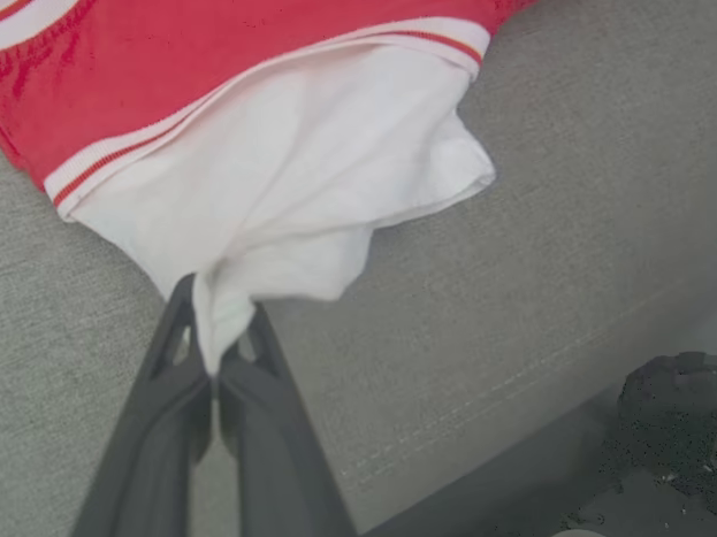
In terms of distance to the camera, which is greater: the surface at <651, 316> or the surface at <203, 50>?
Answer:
the surface at <651, 316>
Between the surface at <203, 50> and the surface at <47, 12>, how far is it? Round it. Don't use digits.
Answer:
six centimetres
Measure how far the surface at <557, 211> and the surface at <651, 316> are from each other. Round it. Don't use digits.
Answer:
eight centimetres
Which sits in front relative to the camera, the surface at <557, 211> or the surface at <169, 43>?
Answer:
the surface at <169, 43>
